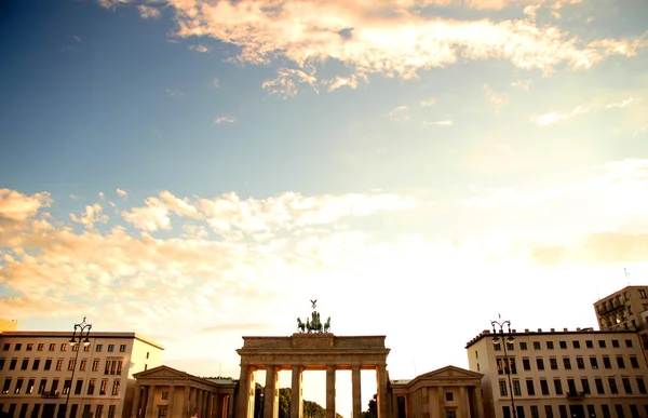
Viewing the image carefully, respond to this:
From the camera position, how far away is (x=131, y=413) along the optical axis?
73.1 meters

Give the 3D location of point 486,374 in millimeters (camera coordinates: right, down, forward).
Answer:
(26653, 27096, 72750)

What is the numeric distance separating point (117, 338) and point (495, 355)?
206 ft

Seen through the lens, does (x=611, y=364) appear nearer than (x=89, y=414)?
No

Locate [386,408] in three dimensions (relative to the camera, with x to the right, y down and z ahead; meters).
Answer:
(10.36, 33.33, 74.00)

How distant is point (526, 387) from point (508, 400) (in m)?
3.80

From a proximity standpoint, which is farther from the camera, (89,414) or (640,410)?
(640,410)

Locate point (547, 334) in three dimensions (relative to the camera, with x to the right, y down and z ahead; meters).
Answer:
(36.38, 20.44, 72.38)

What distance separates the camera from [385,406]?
243 feet

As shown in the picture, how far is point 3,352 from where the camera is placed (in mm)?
74125

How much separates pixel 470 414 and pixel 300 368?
2850 centimetres

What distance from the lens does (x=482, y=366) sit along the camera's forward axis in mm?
75625

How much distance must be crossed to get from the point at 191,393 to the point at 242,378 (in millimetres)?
9576

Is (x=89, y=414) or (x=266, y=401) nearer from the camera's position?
(x=89, y=414)

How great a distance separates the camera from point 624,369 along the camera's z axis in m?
69.8

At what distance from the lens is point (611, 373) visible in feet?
228

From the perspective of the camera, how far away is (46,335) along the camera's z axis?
7481cm

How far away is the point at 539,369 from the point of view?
232ft

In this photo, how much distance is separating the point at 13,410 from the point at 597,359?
93469mm

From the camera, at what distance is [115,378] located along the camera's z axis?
240ft

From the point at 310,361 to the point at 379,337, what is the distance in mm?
12824
